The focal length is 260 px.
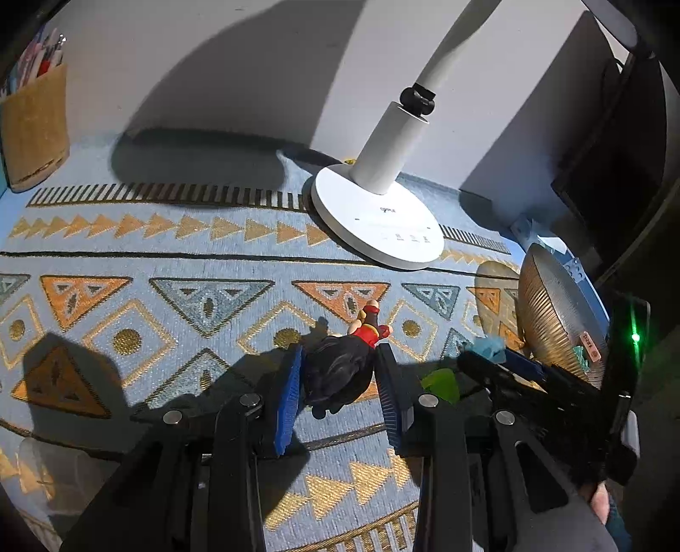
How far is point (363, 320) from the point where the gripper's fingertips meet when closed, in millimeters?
25

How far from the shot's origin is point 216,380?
12.2 centimetres

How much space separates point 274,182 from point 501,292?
316 millimetres

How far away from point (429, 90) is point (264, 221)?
20.2 centimetres

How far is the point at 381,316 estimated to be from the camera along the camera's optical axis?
0.641ft

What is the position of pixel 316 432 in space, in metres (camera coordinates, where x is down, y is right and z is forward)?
(0.082, -0.011, 0.126)

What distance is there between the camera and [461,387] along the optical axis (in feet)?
0.600

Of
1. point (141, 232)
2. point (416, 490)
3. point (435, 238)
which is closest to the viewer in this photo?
point (416, 490)

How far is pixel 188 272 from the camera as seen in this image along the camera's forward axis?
0.498ft

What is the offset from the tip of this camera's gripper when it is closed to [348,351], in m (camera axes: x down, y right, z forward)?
(-0.005, 0.005, -0.017)

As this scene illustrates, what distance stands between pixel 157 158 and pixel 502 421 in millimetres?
325

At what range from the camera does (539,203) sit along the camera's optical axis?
1.539ft

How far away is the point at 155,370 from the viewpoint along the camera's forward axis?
109mm

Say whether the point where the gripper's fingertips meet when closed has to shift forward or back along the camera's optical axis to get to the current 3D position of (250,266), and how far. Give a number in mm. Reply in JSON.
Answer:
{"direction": "forward", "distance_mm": 45}

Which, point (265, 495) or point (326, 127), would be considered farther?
point (326, 127)

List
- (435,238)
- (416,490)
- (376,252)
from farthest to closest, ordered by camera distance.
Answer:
(435,238) → (376,252) → (416,490)

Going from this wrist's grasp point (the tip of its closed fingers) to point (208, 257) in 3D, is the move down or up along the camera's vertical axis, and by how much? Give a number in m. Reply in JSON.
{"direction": "up", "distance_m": 0.052}

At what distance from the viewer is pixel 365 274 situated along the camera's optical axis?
0.710ft

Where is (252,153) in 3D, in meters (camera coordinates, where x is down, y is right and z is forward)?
(-0.147, -0.095, 0.258)

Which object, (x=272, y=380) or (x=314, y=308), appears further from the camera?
(x=314, y=308)

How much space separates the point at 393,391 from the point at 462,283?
22.9cm

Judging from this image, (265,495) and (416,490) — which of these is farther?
(416,490)

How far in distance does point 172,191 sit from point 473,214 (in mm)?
460

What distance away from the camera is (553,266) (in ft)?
1.065

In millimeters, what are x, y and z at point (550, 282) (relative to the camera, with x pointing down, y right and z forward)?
(-2, 362, 333)

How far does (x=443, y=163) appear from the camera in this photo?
34.9cm

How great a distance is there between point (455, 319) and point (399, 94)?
0.868 feet
